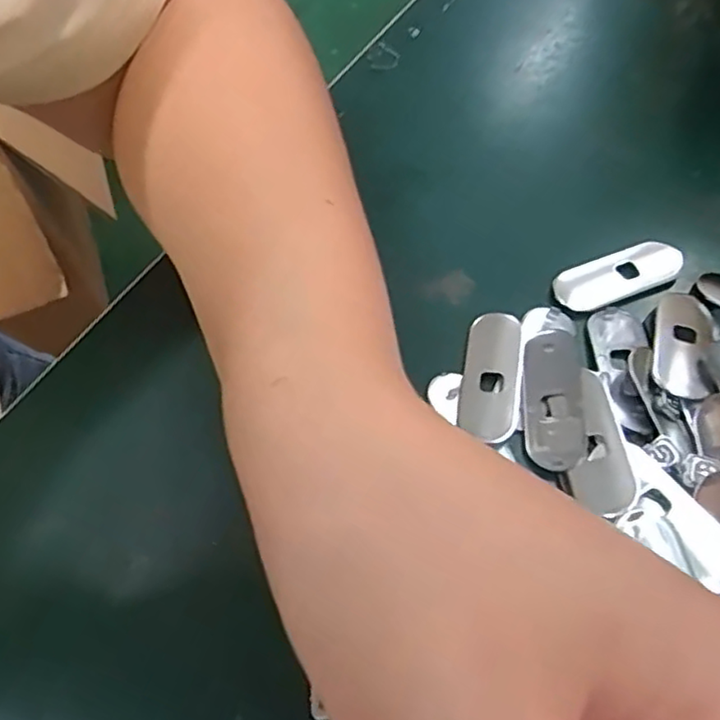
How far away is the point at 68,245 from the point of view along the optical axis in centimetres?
91.1

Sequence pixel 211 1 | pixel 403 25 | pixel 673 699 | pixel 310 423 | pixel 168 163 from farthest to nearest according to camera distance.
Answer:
pixel 403 25, pixel 211 1, pixel 168 163, pixel 310 423, pixel 673 699

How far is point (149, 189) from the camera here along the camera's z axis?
21.1 centimetres

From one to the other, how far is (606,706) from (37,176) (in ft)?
2.847

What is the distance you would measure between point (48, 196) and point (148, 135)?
72.2cm

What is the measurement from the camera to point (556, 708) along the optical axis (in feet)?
0.287

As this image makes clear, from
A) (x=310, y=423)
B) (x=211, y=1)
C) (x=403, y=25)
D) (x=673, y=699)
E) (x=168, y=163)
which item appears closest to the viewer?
(x=673, y=699)

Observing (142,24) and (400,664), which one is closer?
(400,664)

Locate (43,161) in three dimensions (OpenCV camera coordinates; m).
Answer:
(-0.371, -0.233, 0.770)

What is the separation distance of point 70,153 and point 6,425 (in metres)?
0.629

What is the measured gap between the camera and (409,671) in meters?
0.089

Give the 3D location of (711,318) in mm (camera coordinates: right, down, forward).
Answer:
(125, -15, 232)

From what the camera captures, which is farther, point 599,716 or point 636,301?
point 636,301

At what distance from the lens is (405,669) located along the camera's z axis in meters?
0.089

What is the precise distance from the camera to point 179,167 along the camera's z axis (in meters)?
0.201

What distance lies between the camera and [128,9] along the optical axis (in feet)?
0.709

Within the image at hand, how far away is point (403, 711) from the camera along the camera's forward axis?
8.8 centimetres

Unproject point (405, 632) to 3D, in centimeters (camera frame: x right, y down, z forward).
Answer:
(0.6, 3.7, 9.0)

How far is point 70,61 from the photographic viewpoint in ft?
0.707

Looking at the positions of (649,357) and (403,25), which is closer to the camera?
(649,357)

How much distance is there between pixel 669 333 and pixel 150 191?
0.180m

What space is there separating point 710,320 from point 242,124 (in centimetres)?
17.2

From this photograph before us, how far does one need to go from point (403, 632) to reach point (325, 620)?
12 millimetres
